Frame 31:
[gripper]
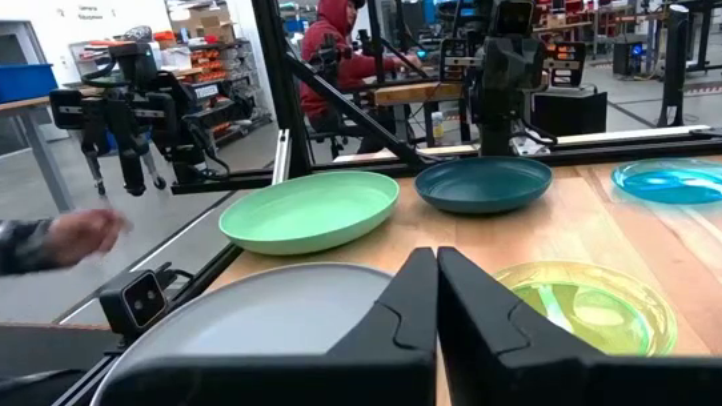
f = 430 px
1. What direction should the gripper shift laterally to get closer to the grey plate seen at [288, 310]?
left
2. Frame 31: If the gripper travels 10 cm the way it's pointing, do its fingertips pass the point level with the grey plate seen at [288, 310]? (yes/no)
No
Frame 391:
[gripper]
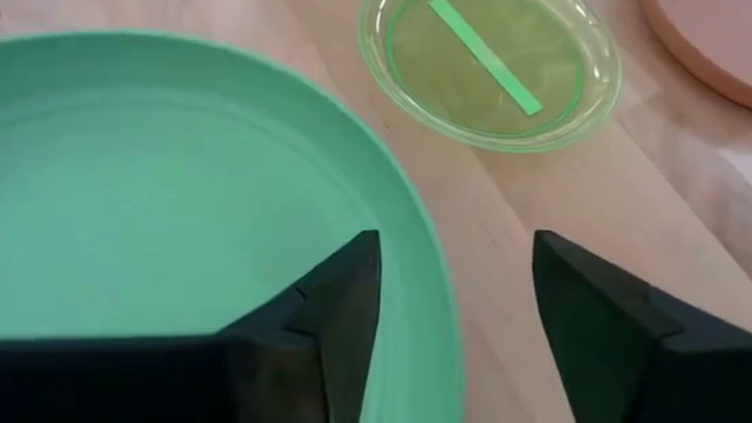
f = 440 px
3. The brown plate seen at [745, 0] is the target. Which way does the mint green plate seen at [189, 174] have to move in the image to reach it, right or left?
right
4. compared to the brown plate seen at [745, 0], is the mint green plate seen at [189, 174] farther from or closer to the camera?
closer
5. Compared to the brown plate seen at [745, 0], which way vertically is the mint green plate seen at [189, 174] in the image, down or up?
down
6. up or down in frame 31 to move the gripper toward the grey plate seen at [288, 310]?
down
